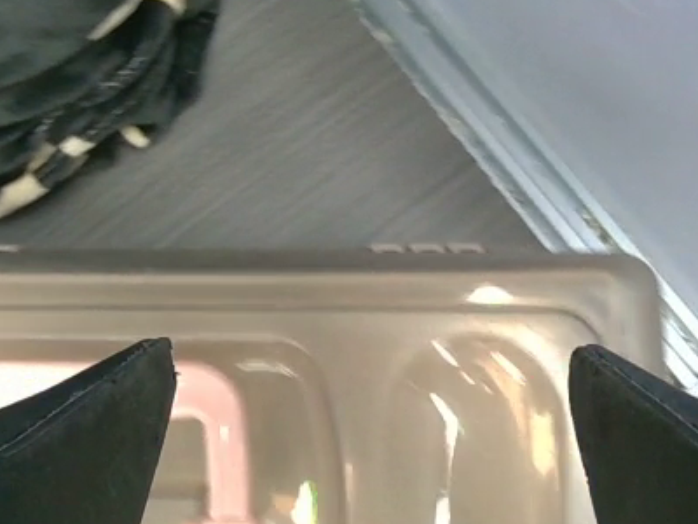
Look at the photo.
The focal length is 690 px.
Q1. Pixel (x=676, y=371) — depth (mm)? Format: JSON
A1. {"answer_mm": 437}

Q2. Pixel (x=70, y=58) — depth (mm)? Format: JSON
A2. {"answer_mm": 411}

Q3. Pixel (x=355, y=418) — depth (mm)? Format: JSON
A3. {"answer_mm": 228}

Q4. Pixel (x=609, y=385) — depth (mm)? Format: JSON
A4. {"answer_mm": 121}

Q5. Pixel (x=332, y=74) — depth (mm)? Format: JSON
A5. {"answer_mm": 490}

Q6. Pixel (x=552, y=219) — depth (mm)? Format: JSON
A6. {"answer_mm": 463}

